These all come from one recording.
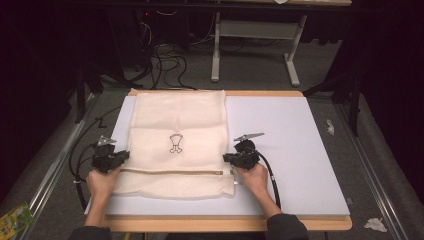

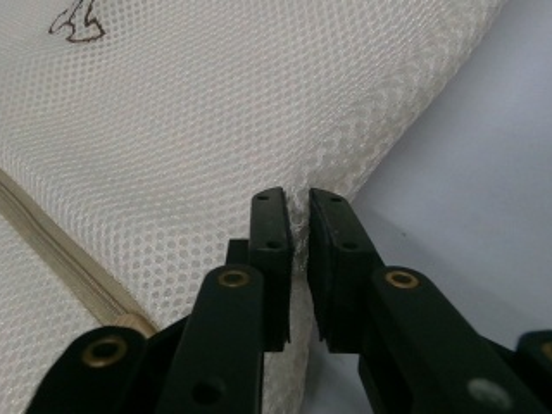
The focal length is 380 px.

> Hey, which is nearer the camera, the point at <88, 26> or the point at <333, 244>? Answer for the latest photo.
the point at <333, 244>
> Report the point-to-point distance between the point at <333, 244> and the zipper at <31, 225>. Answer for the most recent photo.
15.5 cm
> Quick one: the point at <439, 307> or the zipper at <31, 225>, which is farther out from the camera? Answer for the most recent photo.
the zipper at <31, 225>
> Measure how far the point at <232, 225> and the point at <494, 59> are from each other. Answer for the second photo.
10.2 cm
